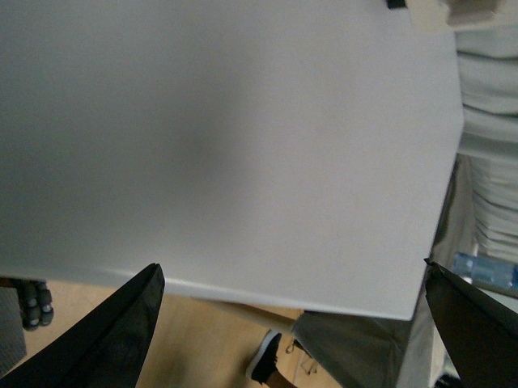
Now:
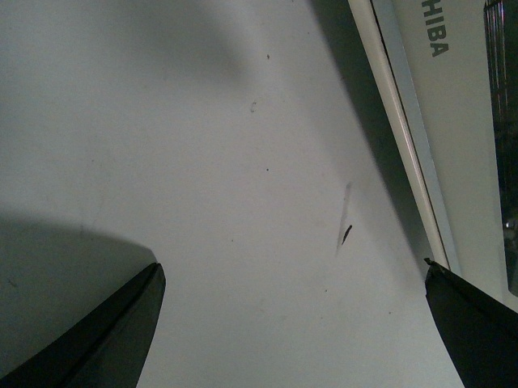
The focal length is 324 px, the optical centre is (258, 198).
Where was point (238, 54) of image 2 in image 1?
out of view
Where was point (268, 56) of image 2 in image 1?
out of view
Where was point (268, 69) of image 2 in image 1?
out of view
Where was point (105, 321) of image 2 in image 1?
on the gripper
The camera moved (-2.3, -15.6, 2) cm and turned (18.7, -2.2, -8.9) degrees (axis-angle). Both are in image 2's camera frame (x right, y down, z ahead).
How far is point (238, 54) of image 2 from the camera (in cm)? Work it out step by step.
Match in image 1: out of view, so can't triangulate
Depth ≈ 11.5 cm
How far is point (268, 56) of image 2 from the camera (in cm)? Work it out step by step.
Match in image 1: out of view, so can't triangulate
Depth ≈ 12.7 cm
